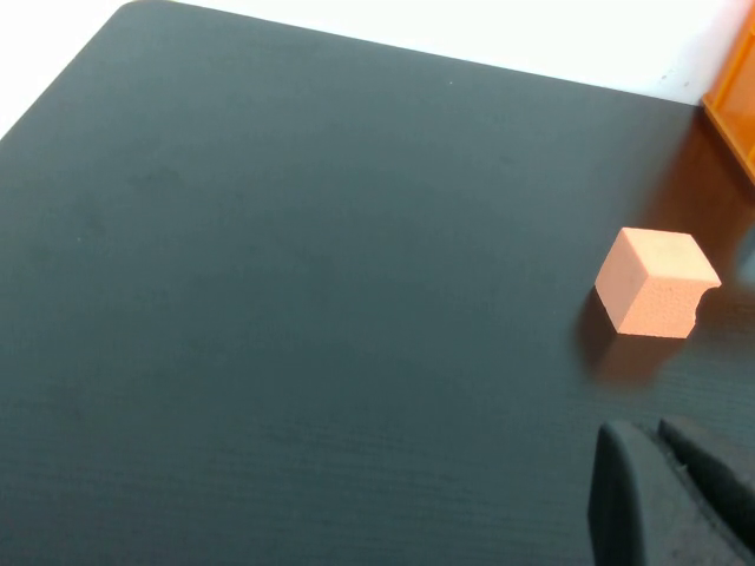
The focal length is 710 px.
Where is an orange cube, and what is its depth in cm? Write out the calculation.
Pixel: (656, 284)
Edges: (596, 278), (709, 288)
Apparent span = sqrt((709 - 596)^2 + (288 - 278)^2) = 113 px
Actual span ≈ 5.2 cm
Depth = focal length * actual span / apparent span = 710 * 5.2 / 113 = 32.7 cm
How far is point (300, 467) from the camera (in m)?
0.253
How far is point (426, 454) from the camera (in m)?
0.266
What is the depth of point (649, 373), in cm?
32.0
